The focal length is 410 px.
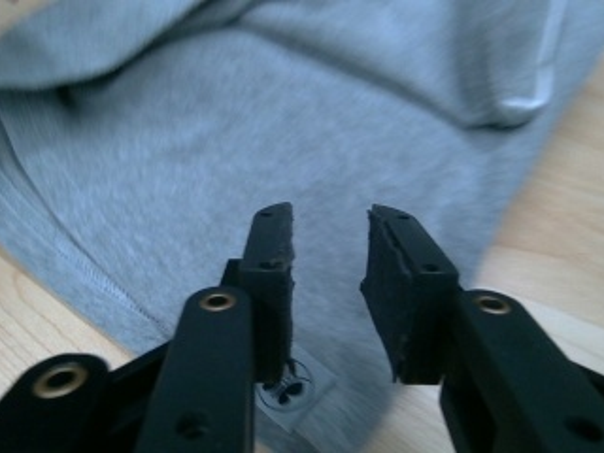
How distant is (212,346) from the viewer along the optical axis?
6.1 centimetres

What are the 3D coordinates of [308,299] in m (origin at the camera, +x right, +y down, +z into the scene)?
(0.002, 0.025, 0.140)

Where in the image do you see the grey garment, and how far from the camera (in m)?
(210, 142), 0.181 m

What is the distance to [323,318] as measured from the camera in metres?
0.14

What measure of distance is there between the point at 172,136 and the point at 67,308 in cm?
8.3

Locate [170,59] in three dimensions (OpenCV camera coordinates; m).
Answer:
(-0.064, -0.081, 0.198)

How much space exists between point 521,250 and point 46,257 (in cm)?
18.7

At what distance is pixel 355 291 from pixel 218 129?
0.10m

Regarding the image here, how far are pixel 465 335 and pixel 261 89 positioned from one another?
6.02 inches

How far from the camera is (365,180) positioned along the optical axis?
0.542ft

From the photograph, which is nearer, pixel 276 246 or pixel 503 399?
pixel 503 399

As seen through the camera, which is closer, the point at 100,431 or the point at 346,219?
the point at 100,431

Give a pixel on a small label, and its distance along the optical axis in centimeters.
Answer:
(295, 389), 11.8 centimeters

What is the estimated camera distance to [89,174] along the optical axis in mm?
175

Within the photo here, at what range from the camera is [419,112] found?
0.17 m

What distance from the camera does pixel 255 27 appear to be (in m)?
0.20

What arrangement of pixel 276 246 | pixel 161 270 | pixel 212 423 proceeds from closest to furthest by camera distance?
pixel 212 423 → pixel 276 246 → pixel 161 270

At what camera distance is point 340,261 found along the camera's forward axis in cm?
15.0

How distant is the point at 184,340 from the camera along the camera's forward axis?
0.205 feet
